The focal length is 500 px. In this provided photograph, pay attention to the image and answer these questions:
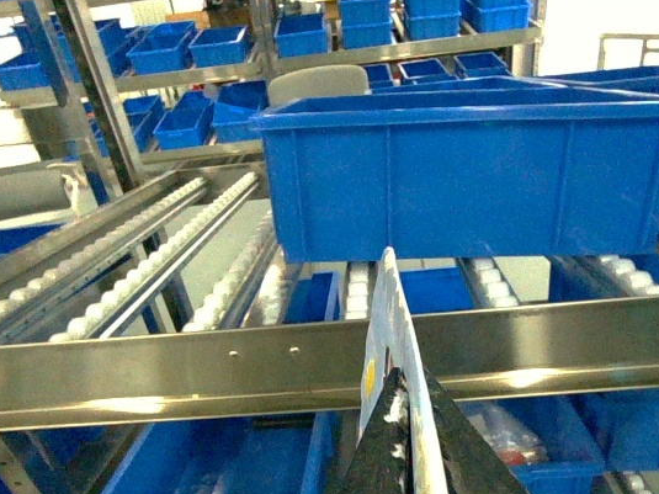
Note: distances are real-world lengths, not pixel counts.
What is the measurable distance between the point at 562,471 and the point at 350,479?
2.753 ft

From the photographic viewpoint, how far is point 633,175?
0.534 m

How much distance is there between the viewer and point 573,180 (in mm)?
541

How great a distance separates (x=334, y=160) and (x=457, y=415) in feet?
1.622

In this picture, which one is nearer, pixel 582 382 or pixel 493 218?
pixel 582 382

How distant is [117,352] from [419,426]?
1.544 ft

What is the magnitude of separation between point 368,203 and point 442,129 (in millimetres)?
115

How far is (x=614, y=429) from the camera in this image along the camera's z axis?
829 millimetres

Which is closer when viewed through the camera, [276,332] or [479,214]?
[276,332]

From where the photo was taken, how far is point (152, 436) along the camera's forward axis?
96.8 cm

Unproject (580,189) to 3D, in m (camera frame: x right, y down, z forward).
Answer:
(0.281, -0.065, 0.544)

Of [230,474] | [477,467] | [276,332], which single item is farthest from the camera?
[230,474]

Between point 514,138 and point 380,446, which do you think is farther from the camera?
point 514,138

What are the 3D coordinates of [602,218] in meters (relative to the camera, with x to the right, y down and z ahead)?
(0.315, -0.033, 0.556)

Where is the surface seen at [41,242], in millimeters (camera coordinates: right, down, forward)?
(-485, -7, 876)

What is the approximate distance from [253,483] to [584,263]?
789 mm

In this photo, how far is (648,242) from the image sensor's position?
0.562 m

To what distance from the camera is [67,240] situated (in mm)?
922

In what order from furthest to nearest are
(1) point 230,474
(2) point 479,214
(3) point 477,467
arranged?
(1) point 230,474, (2) point 479,214, (3) point 477,467

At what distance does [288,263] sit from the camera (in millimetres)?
625

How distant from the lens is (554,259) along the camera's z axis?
0.652 meters

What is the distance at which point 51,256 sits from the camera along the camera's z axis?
88.4 centimetres

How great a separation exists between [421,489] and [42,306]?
783 millimetres
